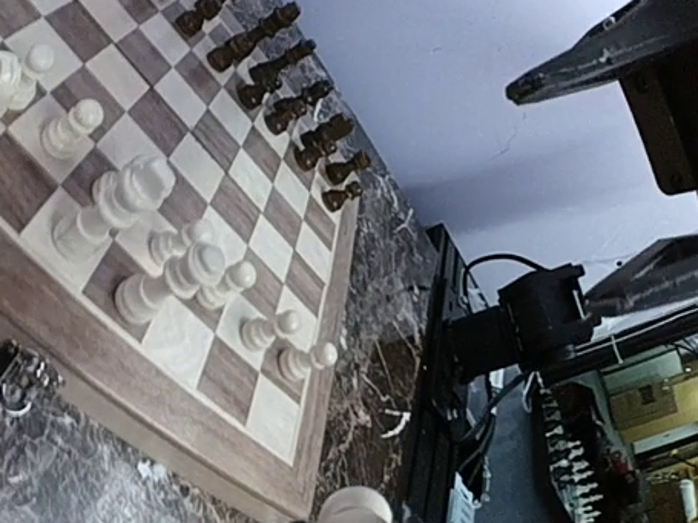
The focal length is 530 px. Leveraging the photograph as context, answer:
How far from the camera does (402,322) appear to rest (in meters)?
0.47

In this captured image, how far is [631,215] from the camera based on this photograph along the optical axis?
0.65 meters

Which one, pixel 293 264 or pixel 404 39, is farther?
pixel 404 39

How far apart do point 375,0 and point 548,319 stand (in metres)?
0.39

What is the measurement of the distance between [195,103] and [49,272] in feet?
0.47

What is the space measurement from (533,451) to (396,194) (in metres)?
0.40

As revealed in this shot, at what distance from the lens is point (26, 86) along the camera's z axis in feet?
0.54

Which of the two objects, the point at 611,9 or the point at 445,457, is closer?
the point at 445,457

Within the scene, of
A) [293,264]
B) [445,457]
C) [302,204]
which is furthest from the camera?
[445,457]

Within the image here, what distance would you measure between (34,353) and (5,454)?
0.04 metres

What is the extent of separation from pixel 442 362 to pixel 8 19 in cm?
43.2

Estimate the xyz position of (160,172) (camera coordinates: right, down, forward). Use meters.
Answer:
(-0.057, -0.027, 0.152)

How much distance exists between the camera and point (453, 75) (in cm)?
58.5

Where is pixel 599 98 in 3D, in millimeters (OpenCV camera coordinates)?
(303, -196, 568)

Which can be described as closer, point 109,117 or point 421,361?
point 109,117

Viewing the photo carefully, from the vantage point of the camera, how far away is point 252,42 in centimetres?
30.1

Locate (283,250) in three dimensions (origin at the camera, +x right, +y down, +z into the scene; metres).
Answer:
(-0.037, -0.006, 0.295)

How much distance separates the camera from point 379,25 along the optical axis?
56.2 centimetres

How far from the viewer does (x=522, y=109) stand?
1.949 feet

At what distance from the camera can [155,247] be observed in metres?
0.21

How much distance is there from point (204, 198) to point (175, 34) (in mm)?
110

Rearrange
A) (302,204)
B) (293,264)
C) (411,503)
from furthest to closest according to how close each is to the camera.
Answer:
(411,503), (302,204), (293,264)

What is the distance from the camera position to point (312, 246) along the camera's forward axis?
32.6cm
